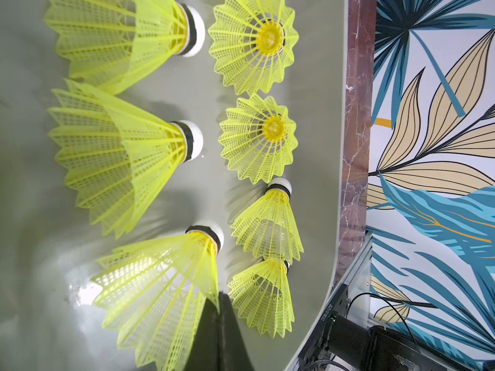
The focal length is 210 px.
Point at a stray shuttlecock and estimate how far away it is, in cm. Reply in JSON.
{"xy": [257, 139], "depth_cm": 20.4}
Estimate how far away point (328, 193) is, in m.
0.223
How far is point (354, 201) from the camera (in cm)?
45.8
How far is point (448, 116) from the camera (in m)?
0.425
